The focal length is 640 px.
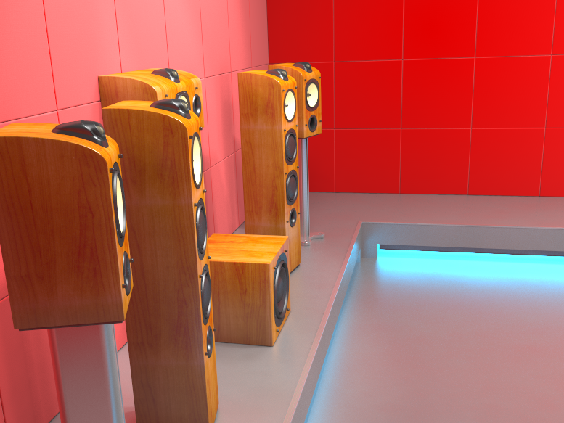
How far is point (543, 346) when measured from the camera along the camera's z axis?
121 inches

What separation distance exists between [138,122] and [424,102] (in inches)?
134

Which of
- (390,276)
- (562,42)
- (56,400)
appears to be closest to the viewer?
(56,400)

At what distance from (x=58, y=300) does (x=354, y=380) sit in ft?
5.81

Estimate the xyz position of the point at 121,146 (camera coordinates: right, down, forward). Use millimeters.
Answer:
(-438, -176, 1749)

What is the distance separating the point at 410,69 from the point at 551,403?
280 cm

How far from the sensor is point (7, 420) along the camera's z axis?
1889mm

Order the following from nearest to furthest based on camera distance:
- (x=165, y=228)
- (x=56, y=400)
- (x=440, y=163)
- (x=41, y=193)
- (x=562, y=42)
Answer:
(x=41, y=193)
(x=165, y=228)
(x=56, y=400)
(x=562, y=42)
(x=440, y=163)

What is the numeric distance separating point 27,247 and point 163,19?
1.93m

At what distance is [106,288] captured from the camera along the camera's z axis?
1.33 m

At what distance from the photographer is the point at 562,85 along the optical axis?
4549 mm

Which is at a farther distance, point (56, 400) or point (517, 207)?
point (517, 207)

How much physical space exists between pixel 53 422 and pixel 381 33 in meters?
3.59

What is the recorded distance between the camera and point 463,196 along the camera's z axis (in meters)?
4.86

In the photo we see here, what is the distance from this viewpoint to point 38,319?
4.35ft

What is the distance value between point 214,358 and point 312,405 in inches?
27.5

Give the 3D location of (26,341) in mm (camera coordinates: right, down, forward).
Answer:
(-798, 406, 1977)

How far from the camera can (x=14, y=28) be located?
1.89 m

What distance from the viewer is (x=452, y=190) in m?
4.90

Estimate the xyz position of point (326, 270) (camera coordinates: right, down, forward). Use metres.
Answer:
(0.24, 0.31, 3.43)

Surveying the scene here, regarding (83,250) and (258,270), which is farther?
(258,270)

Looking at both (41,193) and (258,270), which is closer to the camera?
(41,193)

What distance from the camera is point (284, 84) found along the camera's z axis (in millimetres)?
3129
